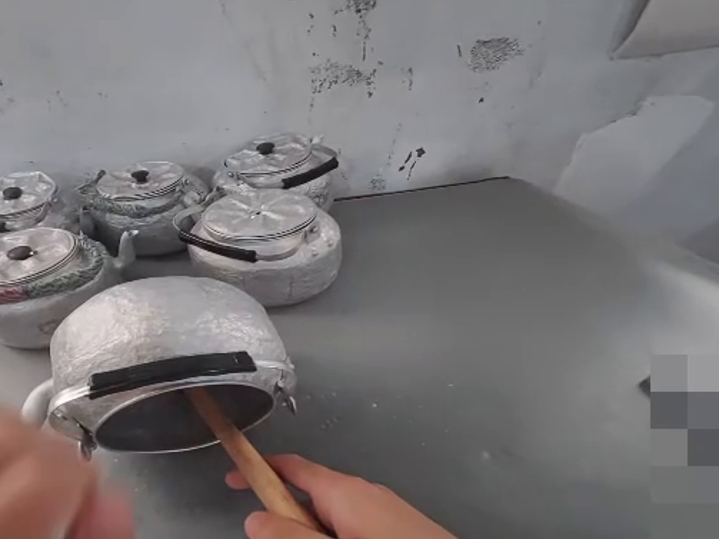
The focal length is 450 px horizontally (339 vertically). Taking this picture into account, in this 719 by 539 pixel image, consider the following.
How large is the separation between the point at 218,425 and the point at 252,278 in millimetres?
158

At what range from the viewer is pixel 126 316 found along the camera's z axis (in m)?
0.22

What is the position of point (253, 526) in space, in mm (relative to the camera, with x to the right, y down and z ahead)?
(-51, 167, 221)

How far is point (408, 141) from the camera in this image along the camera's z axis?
65.2 cm

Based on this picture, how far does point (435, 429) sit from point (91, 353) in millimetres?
240

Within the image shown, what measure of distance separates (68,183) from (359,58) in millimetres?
408

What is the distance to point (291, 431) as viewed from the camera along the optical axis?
12.65 inches

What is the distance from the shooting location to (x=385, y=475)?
30.9 centimetres

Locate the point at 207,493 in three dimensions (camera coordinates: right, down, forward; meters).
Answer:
(-0.095, 0.191, 0.280)

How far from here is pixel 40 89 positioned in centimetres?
41.0

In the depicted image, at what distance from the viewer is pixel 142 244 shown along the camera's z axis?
44.5 centimetres

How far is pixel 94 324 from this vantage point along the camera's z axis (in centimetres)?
22.3

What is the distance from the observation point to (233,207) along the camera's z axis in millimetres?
400

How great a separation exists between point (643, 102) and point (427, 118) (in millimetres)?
281

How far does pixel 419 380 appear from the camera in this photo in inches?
14.71

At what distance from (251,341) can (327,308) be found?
0.18 metres

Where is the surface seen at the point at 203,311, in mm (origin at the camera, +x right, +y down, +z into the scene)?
(-84, 32, 239)
